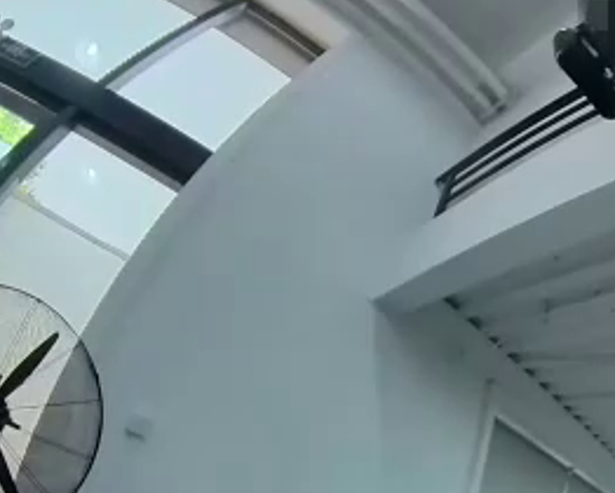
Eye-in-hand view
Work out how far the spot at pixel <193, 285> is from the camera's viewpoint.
1.75 metres

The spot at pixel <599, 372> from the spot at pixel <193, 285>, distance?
2.80 metres

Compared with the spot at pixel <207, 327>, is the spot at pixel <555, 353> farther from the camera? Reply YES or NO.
YES

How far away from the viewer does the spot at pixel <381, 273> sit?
2.24 metres

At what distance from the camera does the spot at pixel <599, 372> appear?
1.97 metres

